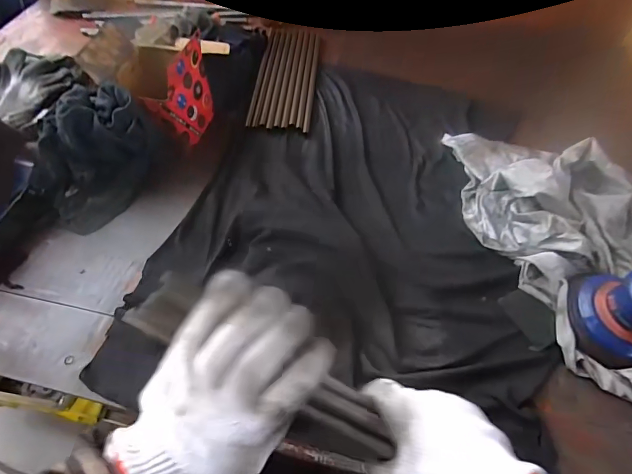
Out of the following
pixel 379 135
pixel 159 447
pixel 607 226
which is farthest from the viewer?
pixel 379 135

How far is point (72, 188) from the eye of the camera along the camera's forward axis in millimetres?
592

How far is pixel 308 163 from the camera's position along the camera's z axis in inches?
25.93

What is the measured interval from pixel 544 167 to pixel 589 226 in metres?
0.097

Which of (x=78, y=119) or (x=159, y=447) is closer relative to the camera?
(x=159, y=447)

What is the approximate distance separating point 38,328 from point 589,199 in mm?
756

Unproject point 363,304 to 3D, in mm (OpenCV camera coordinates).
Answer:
(58, 84, 489)

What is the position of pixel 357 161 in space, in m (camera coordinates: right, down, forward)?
(0.068, -0.129, 0.667)

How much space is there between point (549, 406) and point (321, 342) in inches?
12.71

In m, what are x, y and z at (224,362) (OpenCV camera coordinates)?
(-0.062, 0.084, 0.254)

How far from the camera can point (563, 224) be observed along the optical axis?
509mm

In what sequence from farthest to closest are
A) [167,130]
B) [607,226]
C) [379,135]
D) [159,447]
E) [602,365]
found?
[379,135], [167,130], [607,226], [602,365], [159,447]

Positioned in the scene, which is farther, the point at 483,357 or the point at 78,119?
the point at 78,119

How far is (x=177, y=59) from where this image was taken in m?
0.567

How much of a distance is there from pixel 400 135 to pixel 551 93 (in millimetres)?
295

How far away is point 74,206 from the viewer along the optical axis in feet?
1.946

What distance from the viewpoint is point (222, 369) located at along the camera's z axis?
0.253 meters

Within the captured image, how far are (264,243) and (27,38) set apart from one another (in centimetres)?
96.0

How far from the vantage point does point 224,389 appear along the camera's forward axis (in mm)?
250

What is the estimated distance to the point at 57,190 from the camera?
586mm

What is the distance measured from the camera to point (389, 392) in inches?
12.99

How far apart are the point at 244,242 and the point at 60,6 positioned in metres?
1.013
